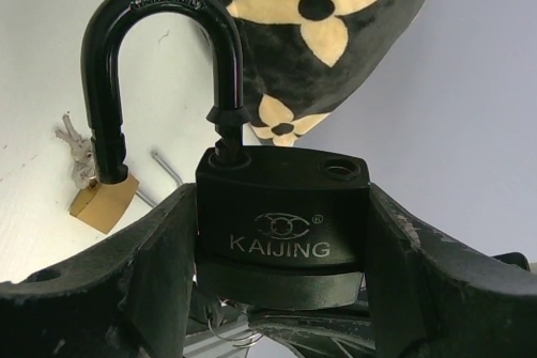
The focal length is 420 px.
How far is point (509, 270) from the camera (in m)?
0.07
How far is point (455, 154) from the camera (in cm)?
69.0
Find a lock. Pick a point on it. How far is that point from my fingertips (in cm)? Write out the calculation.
Where the fingertips would meet: pixel (279, 193), depth ≈ 14.9 cm
Lock: pixel (282, 215), depth ≈ 12.3 cm
Ahead = object depth − fingertip depth = 12.3 − 14.9 = -2.6 cm
Right of the fingertips ≈ 0.2 cm
Down from the fingertips ≈ 0.3 cm
Total distance = √(ahead² + right² + down²) = √((-2.6)² + 0.2² + 0.3²) = 2.6 cm
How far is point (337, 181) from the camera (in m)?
0.13
